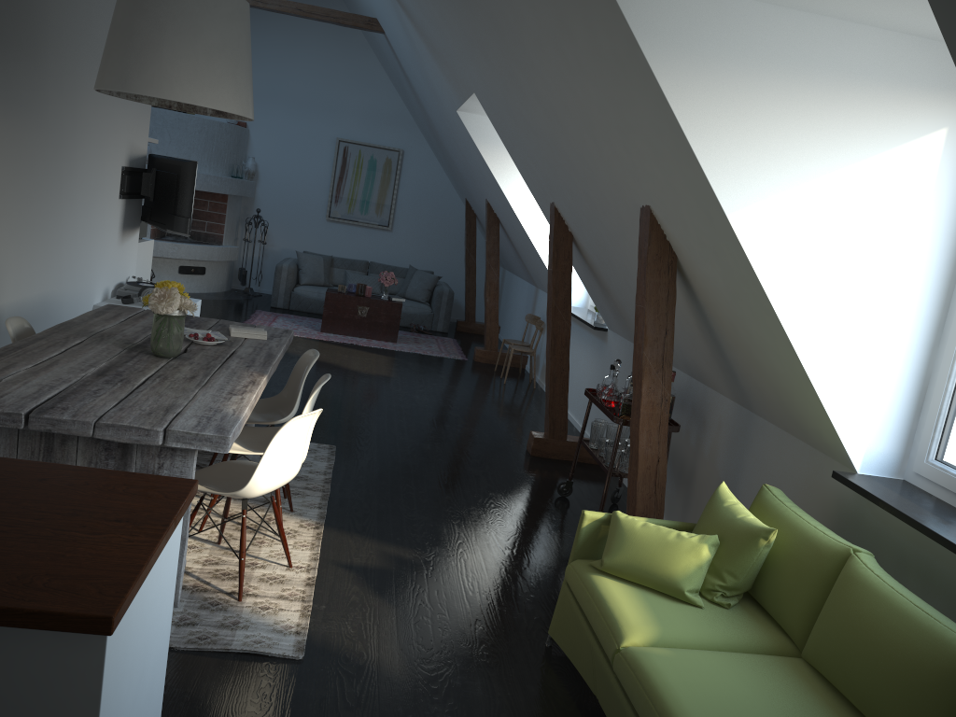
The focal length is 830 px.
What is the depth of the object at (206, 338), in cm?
444.9
